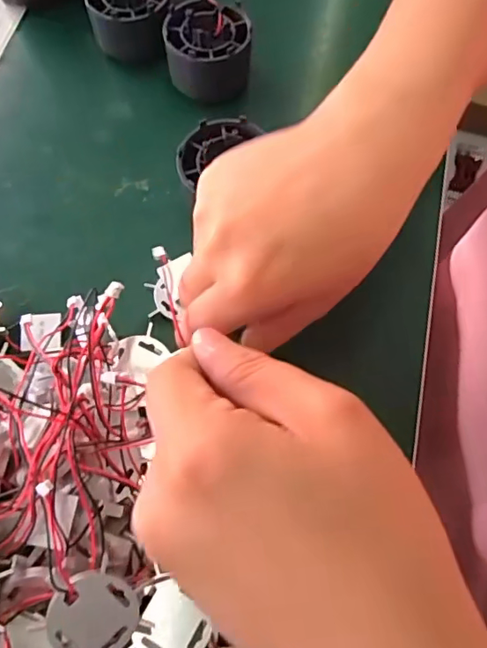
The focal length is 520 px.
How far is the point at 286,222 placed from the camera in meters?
0.197

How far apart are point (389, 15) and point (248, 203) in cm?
13.1

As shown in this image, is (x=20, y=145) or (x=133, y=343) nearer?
(x=133, y=343)

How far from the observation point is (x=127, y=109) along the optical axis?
1.096 ft

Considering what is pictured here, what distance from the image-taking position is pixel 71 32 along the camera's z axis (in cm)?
36.0

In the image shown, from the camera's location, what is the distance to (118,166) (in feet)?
1.040

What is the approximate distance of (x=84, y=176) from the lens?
31.3cm

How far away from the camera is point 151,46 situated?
1.080 feet

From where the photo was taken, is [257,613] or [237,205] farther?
[237,205]

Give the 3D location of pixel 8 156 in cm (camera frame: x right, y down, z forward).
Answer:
(-14.4, -10.2, 31.4)

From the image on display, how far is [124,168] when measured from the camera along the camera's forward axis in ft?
1.036

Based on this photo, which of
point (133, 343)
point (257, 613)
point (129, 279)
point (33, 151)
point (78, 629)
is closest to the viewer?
point (257, 613)

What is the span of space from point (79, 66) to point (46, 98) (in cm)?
3.5

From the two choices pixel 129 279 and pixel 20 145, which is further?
pixel 20 145

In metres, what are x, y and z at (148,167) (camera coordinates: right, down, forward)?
(-0.058, -0.096, 0.316)

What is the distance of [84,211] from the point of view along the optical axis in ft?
0.996

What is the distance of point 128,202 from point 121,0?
0.409 feet

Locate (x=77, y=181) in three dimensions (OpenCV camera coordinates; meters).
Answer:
(-0.100, -0.086, 0.311)

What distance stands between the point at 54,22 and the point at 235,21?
0.139 meters

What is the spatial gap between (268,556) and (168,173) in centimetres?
24.4

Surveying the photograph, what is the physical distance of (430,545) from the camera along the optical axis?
0.414 feet

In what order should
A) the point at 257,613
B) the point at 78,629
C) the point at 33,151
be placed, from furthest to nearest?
the point at 33,151
the point at 78,629
the point at 257,613

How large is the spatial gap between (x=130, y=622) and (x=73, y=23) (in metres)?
0.374
